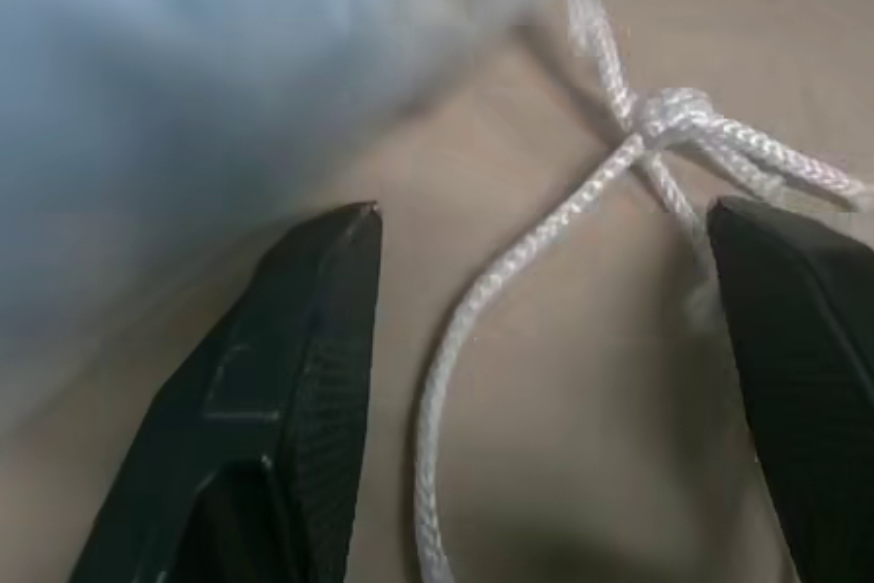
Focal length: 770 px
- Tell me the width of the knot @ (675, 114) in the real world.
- Probably around 0.4 inches.
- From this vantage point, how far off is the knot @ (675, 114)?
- It's about 4.2 inches away.
